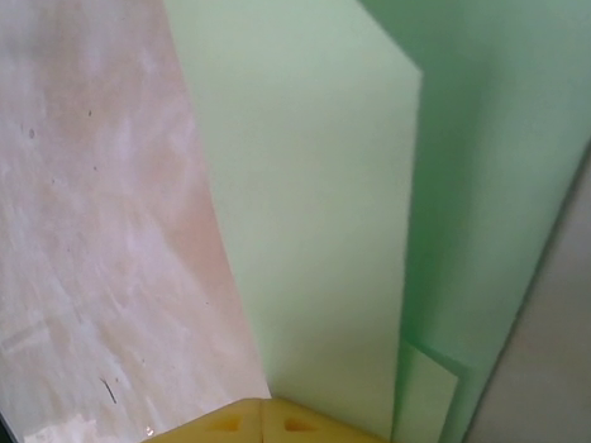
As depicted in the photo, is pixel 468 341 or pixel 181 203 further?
pixel 181 203

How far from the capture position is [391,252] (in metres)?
0.068

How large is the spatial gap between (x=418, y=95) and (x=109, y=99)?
0.294ft

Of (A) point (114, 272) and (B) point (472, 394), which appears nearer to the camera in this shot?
(B) point (472, 394)

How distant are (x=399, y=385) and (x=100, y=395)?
0.401ft

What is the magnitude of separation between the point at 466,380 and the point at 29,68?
164mm

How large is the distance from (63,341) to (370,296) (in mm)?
146

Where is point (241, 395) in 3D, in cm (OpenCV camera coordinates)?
(-1.1, 3.6, 10.2)

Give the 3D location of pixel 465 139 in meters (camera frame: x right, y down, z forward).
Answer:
(0.020, -0.009, 0.059)

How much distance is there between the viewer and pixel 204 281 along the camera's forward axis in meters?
0.106

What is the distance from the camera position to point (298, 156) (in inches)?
2.98

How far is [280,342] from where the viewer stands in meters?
0.085

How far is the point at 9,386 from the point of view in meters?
0.249

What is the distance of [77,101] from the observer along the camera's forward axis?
0.453ft

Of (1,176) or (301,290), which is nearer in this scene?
(301,290)

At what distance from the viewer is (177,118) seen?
10.4 cm

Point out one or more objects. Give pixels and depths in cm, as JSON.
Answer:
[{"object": "green paper", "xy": [315, 180], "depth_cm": 7.4}]

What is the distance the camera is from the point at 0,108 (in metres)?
0.190
